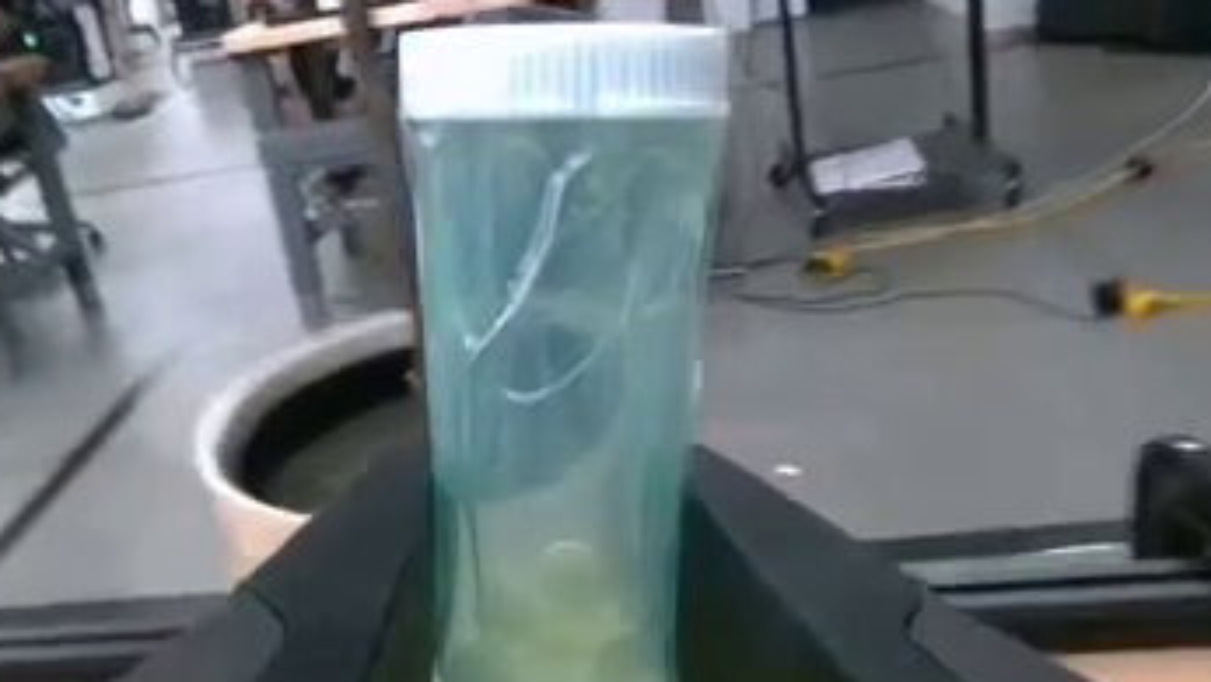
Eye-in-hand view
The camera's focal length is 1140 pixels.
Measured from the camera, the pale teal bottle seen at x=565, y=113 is 8.0 centimetres away.
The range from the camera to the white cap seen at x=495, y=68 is 8.2 centimetres.
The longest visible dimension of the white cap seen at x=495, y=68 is 2.4 centimetres.
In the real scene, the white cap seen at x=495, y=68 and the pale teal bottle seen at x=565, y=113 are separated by 0.6 centimetres, point to point.
